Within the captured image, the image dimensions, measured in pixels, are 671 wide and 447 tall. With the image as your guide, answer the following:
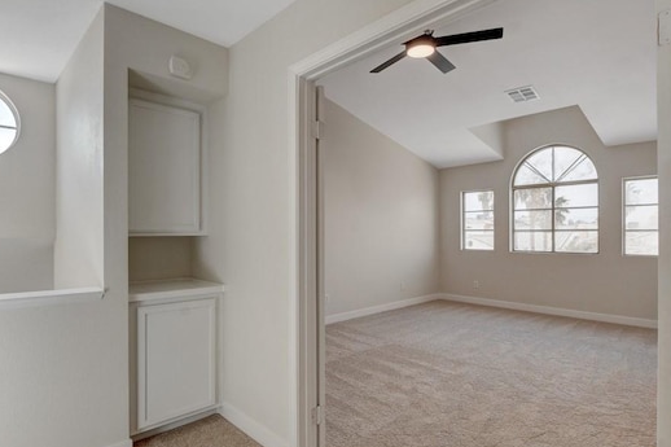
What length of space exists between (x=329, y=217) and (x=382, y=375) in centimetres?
260

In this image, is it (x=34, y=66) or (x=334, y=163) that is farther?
(x=334, y=163)

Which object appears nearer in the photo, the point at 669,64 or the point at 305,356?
the point at 669,64

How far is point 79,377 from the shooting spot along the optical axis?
1945 millimetres

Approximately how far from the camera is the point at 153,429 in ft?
7.50

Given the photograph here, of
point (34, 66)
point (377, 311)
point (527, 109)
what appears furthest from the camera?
point (377, 311)

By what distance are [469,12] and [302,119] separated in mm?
917

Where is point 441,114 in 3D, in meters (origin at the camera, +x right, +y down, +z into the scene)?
(1.46, -1.50, 5.43)

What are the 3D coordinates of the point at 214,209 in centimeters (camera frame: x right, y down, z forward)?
(-87, -10, 272)

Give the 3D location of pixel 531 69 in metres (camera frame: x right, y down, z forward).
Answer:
(2.02, -1.58, 4.08)

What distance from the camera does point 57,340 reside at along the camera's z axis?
189cm

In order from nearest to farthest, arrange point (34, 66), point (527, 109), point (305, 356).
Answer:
point (305, 356) < point (34, 66) < point (527, 109)

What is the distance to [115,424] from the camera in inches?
80.2

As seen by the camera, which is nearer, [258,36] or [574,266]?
[258,36]

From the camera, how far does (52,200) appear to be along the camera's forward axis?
11.0ft

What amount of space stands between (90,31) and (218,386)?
2.42 m

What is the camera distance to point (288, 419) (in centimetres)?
205

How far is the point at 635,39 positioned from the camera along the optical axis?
331 centimetres

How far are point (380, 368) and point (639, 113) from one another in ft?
13.6

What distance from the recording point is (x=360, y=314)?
5.76 m

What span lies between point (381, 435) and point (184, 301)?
151 centimetres

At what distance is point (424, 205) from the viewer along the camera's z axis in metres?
7.15

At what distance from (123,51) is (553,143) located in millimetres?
6099
